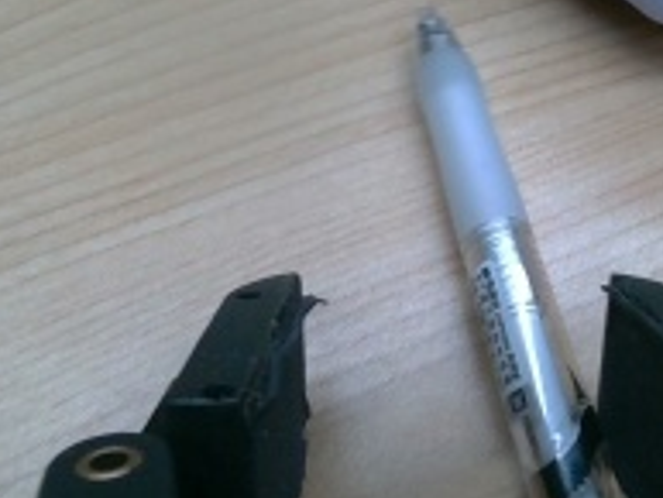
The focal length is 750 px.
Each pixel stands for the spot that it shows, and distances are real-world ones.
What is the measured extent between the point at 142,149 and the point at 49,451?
0.057 meters

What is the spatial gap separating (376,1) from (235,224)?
2.42 inches

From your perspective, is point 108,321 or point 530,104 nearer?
point 108,321

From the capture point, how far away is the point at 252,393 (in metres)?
0.072

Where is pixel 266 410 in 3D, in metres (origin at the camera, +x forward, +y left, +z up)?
(0.074, 0.006, -0.016)

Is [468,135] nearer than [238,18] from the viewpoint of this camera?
Yes

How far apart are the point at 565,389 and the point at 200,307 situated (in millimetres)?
60

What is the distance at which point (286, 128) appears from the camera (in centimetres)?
14.1

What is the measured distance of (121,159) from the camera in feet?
0.454

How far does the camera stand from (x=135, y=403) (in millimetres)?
113

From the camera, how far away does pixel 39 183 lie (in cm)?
13.6

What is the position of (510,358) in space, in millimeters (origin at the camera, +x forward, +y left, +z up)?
(92, -23, -14)

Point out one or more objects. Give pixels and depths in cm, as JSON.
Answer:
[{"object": "pen", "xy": [510, 331], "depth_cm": 9.3}]

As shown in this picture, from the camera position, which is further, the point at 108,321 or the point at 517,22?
the point at 517,22

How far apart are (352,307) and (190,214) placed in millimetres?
33

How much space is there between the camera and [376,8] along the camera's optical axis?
0.516ft

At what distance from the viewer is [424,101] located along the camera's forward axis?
131mm

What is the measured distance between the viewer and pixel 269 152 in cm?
13.8
